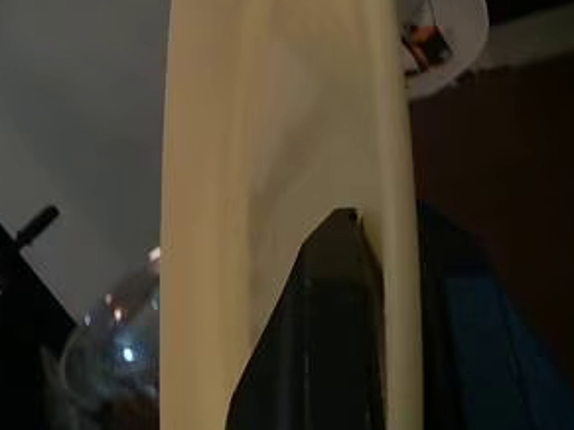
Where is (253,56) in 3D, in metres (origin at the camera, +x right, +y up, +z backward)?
(-0.008, 0.038, -0.186)

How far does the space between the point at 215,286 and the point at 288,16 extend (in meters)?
0.08

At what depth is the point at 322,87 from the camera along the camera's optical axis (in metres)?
0.14

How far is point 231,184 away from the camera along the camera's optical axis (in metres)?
0.21

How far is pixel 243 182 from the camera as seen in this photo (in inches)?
7.88

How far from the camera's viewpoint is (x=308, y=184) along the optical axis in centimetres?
15.6

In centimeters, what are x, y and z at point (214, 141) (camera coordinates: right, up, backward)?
(-1.9, 2.0, -20.8)

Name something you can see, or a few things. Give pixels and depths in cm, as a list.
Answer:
- plate (277, 158): 17.7 cm

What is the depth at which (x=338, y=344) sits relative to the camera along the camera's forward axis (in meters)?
0.08

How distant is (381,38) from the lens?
0.07m

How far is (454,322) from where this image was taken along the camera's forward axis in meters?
0.08

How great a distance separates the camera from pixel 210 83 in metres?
0.20
